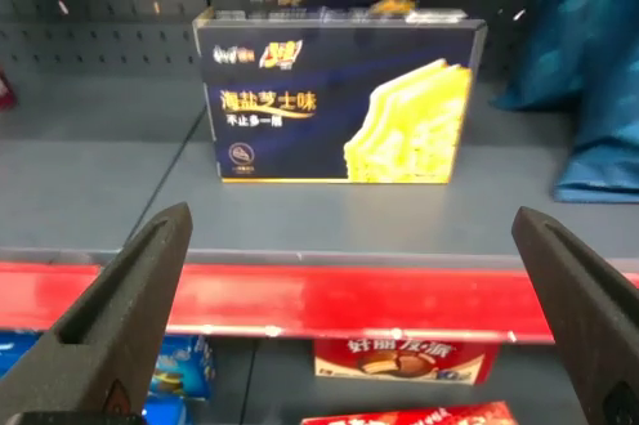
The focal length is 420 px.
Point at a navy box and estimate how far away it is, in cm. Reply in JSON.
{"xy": [340, 104], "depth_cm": 26.9}
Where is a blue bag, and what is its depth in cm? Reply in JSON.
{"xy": [637, 104], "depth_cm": 26.6}
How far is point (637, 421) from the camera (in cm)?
7.4
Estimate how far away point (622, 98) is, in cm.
27.2
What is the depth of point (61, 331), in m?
0.08
